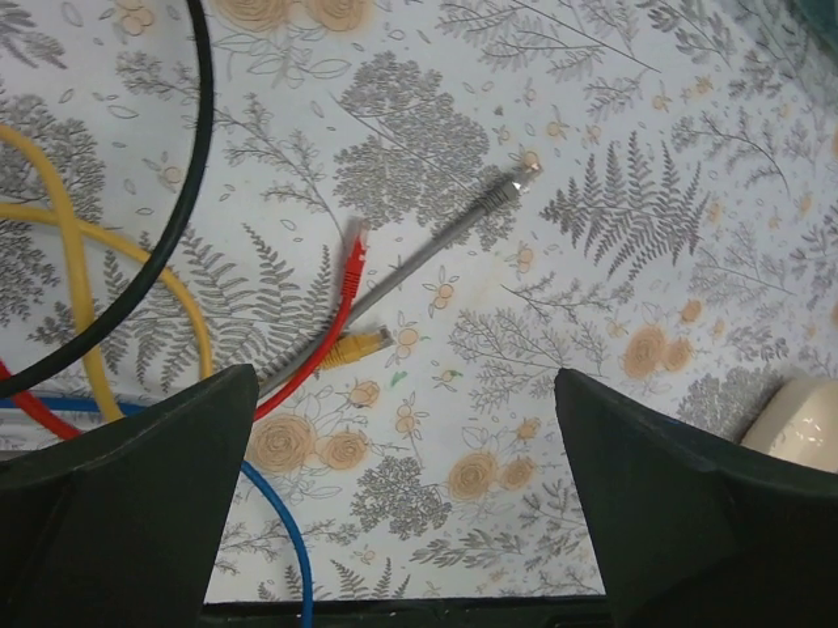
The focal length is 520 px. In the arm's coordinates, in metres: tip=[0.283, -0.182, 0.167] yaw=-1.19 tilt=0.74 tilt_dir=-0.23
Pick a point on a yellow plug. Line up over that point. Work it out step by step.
Yellow plug: at (354, 347)
Spot straight below the gripper: (281, 282)
Gap right in the picture ≈ 0.035 m
Gap up in the picture ≈ -0.038 m
Picture right, in the arm's axes = (cos(yaw), sin(yaw)) = (cos(-1.19), sin(-1.19)) = (0.372, -0.928)
Picture up, in the arm's axes = (-sin(yaw), cos(yaw)) = (0.928, 0.372)
Move = gap right × picture right + gap up × picture up = 0.035 × (0.372, -0.928) + (-0.038) × (0.928, 0.372) = (-0.022, -0.047) m
Target = tip + move = (0.283, -0.182) + (-0.022, -0.047) = (0.261, -0.229) m
Distance to move = √((-0.022)² + (-0.047)²) = 0.052 m
Lined up before the move (within 0.02 m)? 0.052 ≥ 0.02, so no
